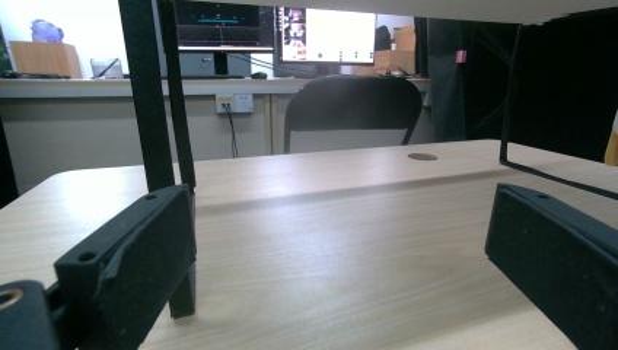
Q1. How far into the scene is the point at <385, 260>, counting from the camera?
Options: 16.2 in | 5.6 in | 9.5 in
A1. 9.5 in

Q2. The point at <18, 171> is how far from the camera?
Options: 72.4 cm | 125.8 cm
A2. 125.8 cm

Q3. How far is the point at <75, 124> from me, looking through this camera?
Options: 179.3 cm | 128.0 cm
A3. 128.0 cm

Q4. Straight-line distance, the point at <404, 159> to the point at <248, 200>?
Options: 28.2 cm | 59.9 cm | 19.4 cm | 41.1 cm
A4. 28.2 cm

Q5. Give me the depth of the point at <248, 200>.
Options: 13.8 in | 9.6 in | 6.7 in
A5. 13.8 in

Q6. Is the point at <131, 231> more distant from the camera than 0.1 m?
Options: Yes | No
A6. No

